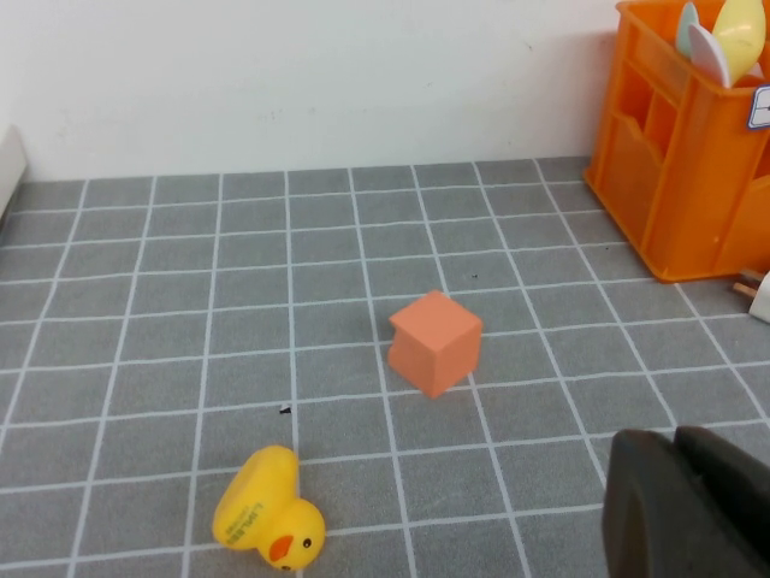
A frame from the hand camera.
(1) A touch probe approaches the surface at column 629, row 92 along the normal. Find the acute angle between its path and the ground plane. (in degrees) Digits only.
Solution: 3
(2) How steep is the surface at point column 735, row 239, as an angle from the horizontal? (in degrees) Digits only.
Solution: 88
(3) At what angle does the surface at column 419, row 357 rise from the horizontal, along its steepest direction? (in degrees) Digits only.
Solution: 89
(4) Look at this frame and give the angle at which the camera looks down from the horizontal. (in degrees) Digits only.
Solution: 39
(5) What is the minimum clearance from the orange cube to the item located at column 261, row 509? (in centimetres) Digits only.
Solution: 9.2
